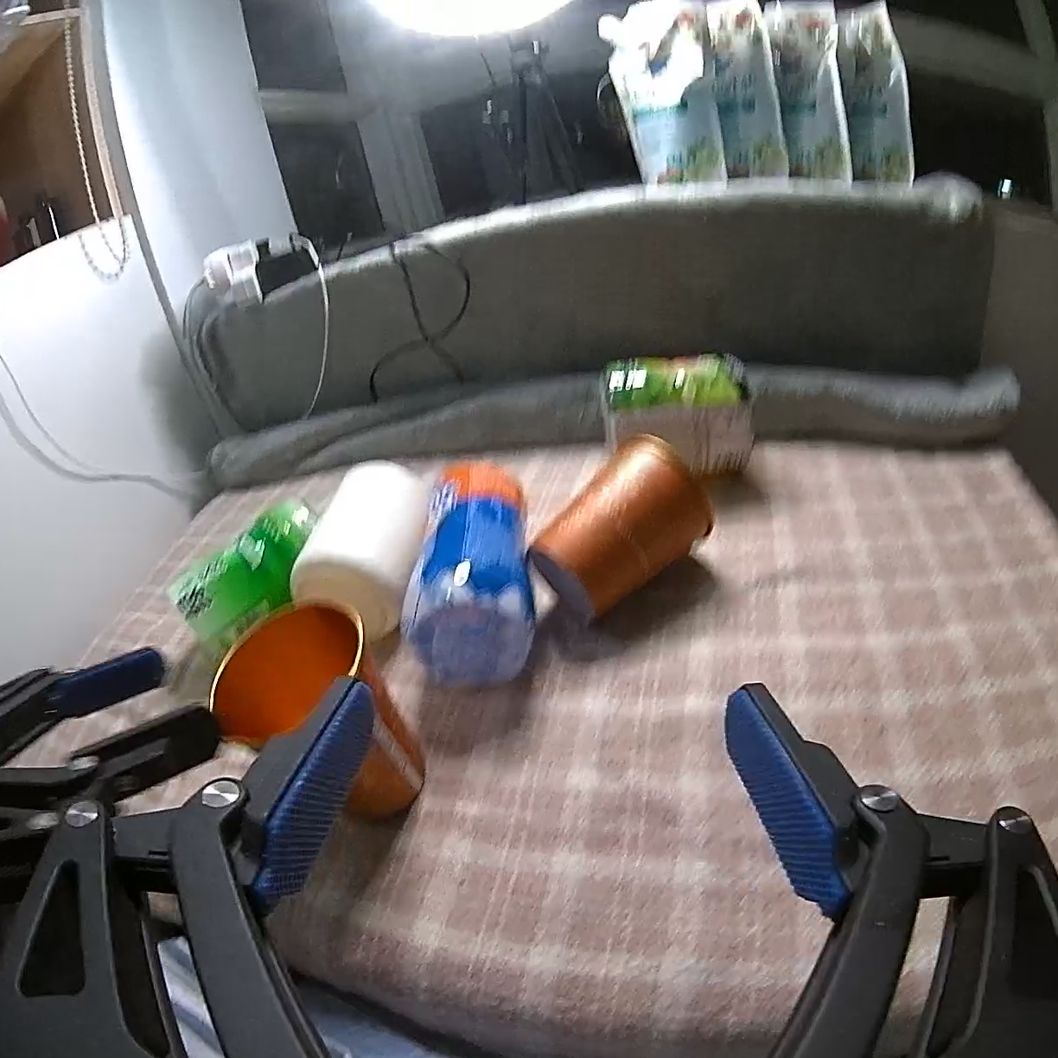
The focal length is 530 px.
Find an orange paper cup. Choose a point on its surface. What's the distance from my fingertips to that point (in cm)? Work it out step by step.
Where the fingertips would meet: at (549, 693), depth: about 12.9 cm
Orange paper cup: at (639, 517), depth: about 26.7 cm
Ahead = object depth - fingertip depth = 26.7 - 12.9 = 13.8 cm
Right of the fingertips: about 4.6 cm
Down from the fingertips: about -5.1 cm
Straight-line distance = sqrt(ahead^2 + right^2 + down^2) = sqrt(13.8^2 + 4.6^2 + (-5.1)^2) = 15.4 cm
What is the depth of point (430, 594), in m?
0.235
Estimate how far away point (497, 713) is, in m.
0.250
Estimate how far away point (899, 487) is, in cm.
31.6
